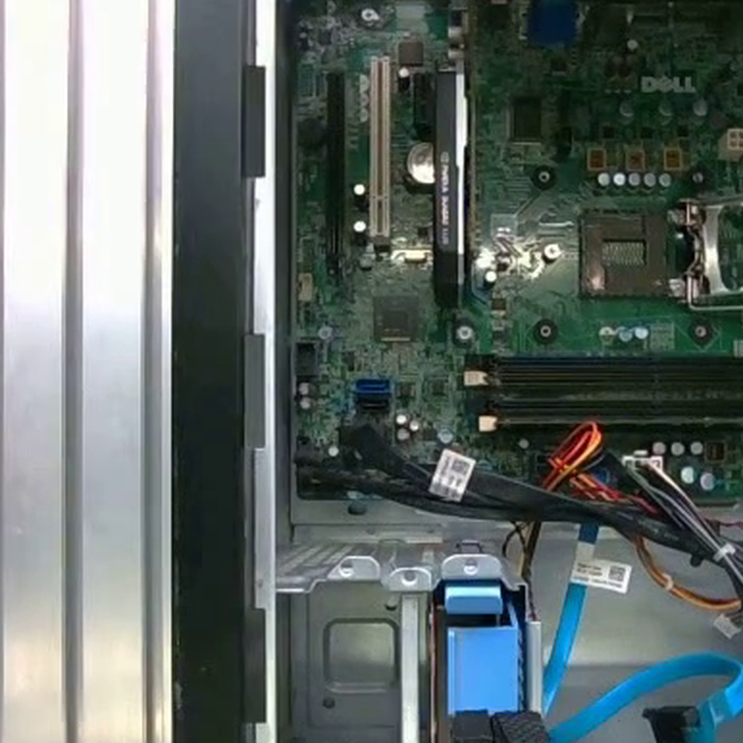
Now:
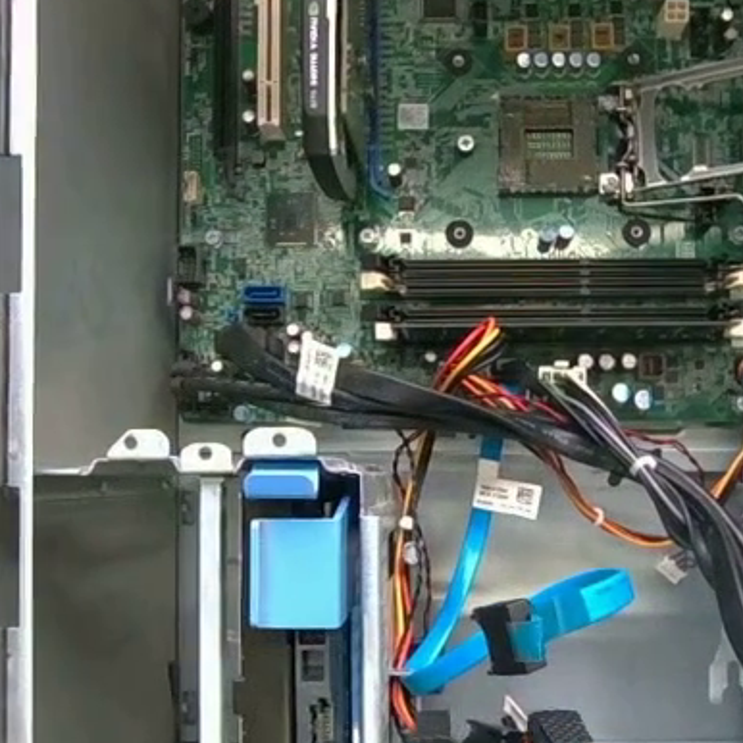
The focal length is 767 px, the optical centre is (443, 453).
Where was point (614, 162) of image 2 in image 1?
[682, 270]
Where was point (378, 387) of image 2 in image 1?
[503, 489]
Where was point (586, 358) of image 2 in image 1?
[659, 446]
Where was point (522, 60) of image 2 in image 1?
[602, 179]
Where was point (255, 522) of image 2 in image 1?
[451, 631]
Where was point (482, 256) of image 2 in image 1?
[566, 353]
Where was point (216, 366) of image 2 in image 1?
[333, 452]
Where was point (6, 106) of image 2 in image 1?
[251, 293]
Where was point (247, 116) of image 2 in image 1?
[358, 226]
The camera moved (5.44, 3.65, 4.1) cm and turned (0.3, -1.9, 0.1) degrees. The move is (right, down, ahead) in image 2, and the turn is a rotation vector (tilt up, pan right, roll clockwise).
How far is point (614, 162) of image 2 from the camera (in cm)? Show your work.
Same point in image 1: (682, 270)
Lens distortion: small
With the camera's turn undone = (682, 270) rotated by (-0.3, 1.9, -0.1) degrees = (710, 272)
Parallax in y = 272 - 162 = 110 px
Pixels from centre = 272 - 453 = -181 px
Depth = (focal length × move down - pixels from centre × move ahead) / parallax = (767 × 3.65 - (-181) × 4.1) / 110 = (2799.55 - (-742.1)) / 110 = 3541.65 / 110 = 32.2 cm
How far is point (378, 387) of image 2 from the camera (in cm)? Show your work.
Same point in image 1: (503, 489)
Lens distortion: small
With the camera's turn undone = (503, 489) rotated by (-0.3, 1.9, -0.1) degrees = (529, 493)
Parallax in x = 529 - 378 = 151 px
Pixels from centre = 529 - 443 = 86 px
Depth = (focal length × move right - pixels from centre × move ahead) / parallax = (767 × 5.44 - 86 × 4.1) / 151 = (4172.48 - 352.6) / 151 = 3819.88 / 151 = 25.3 cm
